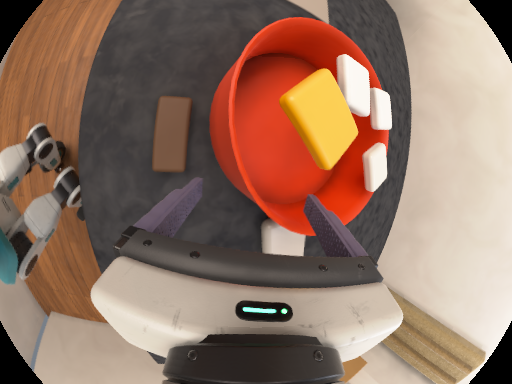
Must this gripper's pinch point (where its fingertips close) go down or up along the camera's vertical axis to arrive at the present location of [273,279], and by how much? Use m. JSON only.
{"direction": "down", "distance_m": 0.031}

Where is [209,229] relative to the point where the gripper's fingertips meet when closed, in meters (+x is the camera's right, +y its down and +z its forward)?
(-0.093, 0.072, 0.128)

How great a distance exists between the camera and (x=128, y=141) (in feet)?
0.748

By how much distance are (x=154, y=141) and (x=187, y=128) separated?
5.9 centimetres

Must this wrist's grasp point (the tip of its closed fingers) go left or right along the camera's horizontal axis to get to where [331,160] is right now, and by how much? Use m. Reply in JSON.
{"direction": "right", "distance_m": 0.095}

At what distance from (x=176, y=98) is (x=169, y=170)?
0.121 m

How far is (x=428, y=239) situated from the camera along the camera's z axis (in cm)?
73.4

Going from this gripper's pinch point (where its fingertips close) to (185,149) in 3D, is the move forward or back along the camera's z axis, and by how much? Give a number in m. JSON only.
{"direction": "forward", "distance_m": 0.056}

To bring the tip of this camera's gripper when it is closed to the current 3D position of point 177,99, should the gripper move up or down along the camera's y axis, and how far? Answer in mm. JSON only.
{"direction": "up", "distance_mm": 154}

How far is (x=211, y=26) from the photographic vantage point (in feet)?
0.713

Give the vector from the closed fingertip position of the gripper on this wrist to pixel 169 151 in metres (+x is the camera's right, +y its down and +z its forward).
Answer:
(-0.139, -0.070, 0.044)

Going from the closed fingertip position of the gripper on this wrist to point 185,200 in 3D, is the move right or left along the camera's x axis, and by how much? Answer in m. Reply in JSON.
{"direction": "left", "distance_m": 0.062}

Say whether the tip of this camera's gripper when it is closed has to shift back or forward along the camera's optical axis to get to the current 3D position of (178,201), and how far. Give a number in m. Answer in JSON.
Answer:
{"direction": "back", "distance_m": 0.074}

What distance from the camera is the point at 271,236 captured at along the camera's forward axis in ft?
1.196

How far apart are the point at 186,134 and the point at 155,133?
0.173 feet

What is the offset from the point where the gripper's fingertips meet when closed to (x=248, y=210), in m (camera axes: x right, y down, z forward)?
(-0.014, 0.035, 0.154)

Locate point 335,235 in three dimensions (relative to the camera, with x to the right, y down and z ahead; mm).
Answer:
(64, 35, 125)

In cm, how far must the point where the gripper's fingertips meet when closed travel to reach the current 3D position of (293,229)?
7.9

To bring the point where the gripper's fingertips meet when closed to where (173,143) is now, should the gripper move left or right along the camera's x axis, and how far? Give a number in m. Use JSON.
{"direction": "left", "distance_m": 0.132}

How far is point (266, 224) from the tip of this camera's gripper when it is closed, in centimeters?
16.9
